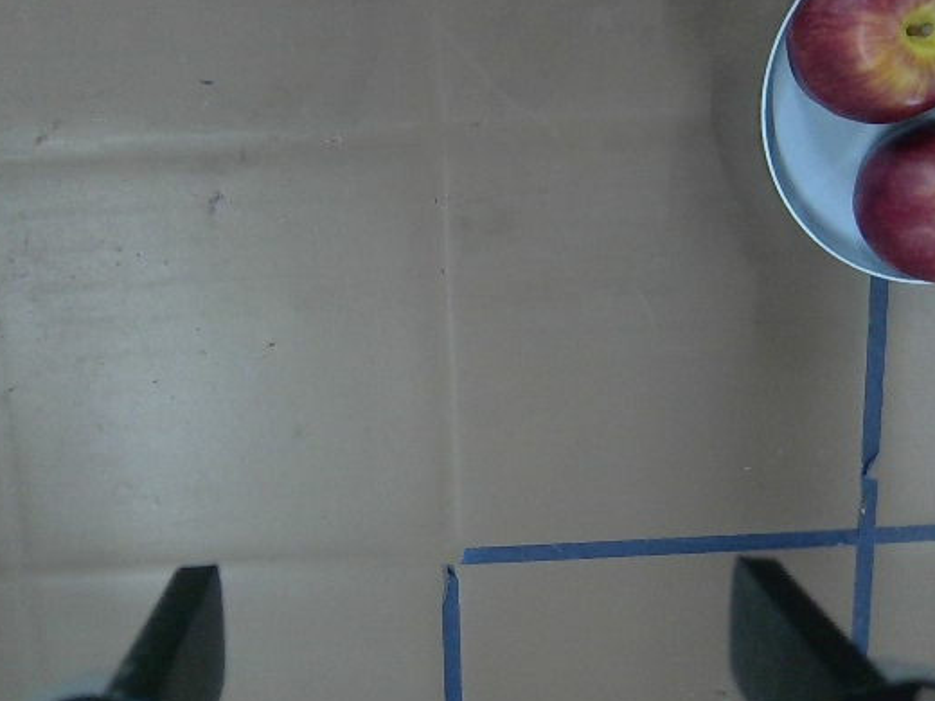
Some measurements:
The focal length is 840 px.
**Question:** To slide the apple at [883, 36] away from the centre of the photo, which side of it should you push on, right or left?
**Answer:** left

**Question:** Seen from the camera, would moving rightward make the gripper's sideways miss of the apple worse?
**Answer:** no

